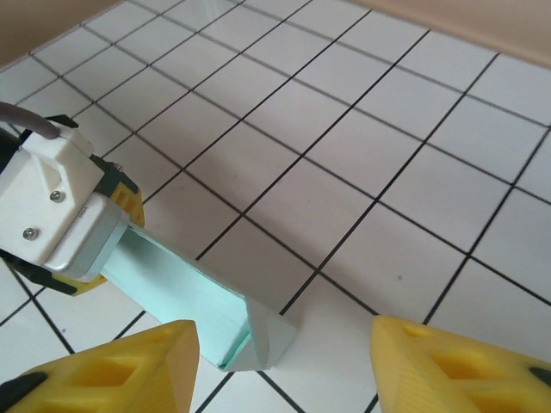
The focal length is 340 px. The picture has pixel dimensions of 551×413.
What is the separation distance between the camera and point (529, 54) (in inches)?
17.65

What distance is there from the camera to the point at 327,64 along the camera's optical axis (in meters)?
0.476

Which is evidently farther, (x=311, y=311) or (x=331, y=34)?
(x=331, y=34)

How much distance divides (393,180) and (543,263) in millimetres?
154

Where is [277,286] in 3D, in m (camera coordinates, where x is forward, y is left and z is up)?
(0.317, -0.002, -0.071)

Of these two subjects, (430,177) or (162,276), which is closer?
(162,276)

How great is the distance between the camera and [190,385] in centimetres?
8.8

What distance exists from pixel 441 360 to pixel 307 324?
9.33 inches

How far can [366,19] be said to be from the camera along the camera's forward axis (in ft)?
1.719

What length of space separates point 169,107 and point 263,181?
0.618 feet

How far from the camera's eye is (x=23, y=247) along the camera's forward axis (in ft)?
0.495

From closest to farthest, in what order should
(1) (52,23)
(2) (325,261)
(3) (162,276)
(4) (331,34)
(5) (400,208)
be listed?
(3) (162,276)
(2) (325,261)
(5) (400,208)
(4) (331,34)
(1) (52,23)

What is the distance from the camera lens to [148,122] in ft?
1.477

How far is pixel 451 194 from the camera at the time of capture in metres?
0.350

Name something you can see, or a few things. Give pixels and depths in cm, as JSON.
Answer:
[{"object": "box", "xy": [185, 292], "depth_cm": 20.3}]

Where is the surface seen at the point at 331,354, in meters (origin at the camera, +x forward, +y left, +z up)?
(0.282, -0.047, -0.120)

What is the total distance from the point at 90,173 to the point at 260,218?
0.686ft

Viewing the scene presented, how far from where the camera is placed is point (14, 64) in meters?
0.553
